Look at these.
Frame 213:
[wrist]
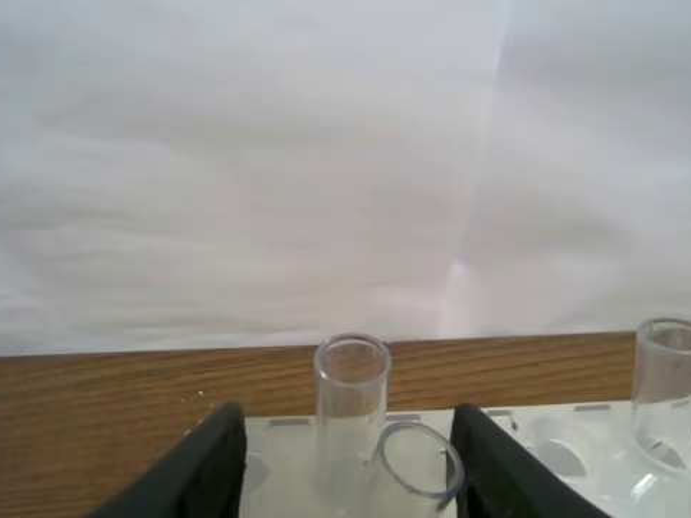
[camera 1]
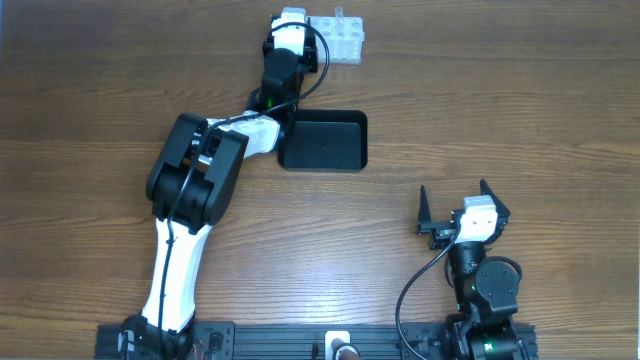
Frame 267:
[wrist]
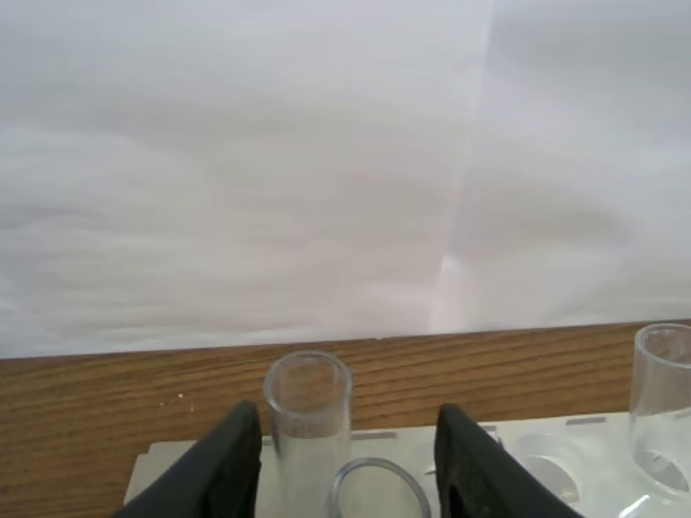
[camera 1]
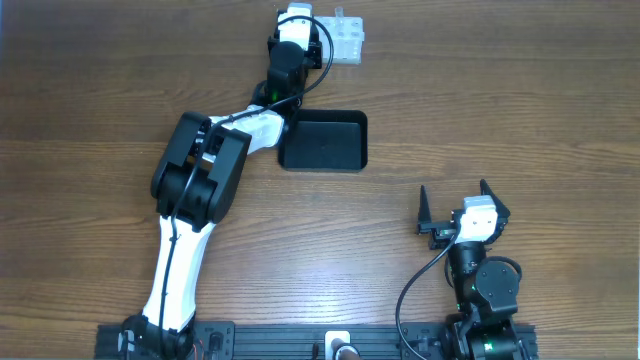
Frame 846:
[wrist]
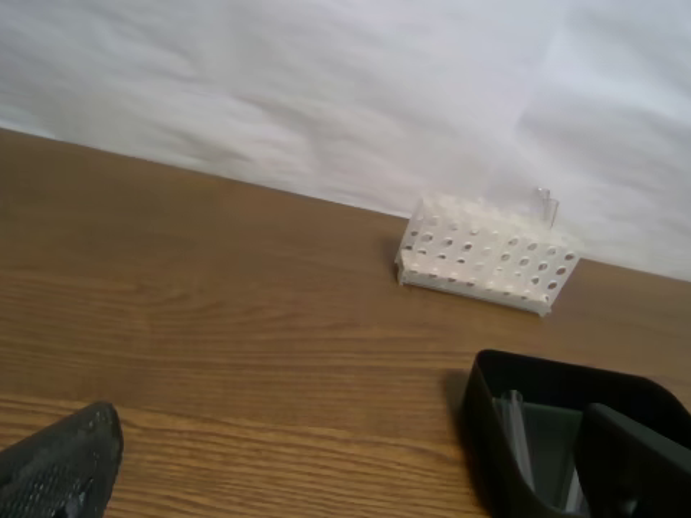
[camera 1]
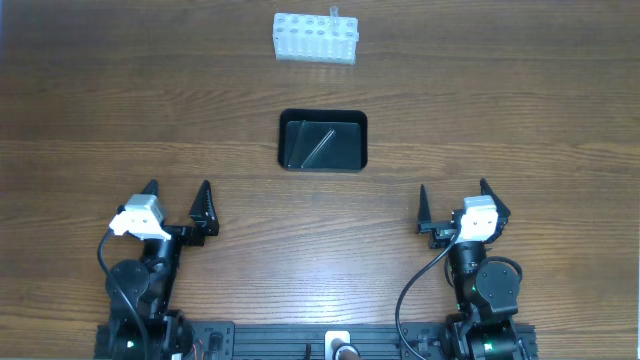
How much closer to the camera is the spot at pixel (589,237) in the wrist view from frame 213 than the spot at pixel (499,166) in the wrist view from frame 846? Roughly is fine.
14in.
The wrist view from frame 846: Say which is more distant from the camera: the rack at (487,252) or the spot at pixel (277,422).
The rack at (487,252).
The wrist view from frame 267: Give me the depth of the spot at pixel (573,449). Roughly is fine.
5in.
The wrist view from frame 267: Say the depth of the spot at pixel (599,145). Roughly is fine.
10in.
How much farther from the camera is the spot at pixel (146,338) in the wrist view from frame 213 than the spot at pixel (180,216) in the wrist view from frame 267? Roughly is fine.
2in.
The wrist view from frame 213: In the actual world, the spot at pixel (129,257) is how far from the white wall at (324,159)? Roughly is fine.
5in.
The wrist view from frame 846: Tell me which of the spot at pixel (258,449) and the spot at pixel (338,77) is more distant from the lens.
The spot at pixel (338,77).
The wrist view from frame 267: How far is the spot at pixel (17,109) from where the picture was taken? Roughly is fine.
8in.
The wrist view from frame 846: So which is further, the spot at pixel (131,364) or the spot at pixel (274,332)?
The spot at pixel (274,332).
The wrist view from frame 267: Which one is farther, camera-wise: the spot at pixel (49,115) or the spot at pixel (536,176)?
The spot at pixel (536,176).
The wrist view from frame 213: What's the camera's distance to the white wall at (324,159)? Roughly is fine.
10in.
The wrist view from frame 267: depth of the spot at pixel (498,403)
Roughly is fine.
10in.
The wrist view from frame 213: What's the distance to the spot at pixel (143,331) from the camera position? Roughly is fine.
11in.
